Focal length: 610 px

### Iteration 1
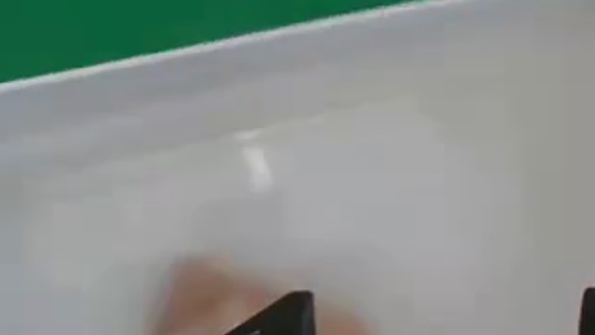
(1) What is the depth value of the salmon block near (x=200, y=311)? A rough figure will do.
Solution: Approx. 19 cm
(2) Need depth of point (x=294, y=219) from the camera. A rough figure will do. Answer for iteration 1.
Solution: Approx. 20 cm

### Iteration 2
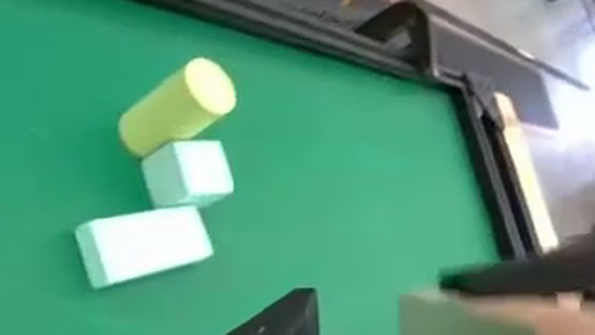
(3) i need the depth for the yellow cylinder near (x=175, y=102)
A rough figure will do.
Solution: Approx. 30 cm
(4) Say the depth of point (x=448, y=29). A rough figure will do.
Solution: Approx. 303 cm
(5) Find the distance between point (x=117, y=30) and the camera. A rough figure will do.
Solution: Approx. 36 cm
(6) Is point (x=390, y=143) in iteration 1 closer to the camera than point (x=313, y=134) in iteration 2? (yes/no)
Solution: Yes
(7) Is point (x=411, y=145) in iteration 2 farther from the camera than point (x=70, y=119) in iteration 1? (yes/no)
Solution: Yes
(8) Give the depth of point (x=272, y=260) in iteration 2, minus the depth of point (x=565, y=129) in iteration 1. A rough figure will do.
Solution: 16 cm
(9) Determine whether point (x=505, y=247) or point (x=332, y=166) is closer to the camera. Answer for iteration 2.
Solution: Point (x=332, y=166)
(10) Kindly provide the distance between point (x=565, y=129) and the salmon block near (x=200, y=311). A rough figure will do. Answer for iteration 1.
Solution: Approx. 14 cm
